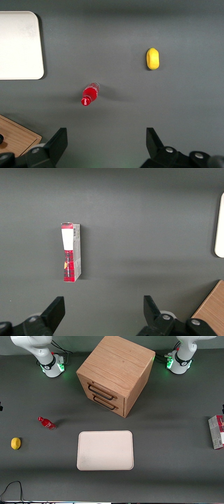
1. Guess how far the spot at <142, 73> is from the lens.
That's 58.5 cm.
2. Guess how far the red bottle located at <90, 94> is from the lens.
That's 45.0 cm.
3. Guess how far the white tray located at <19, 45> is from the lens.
That's 55.6 cm.
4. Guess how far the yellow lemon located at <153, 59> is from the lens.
That's 52.3 cm.
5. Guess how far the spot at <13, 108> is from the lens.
That's 61.3 cm.
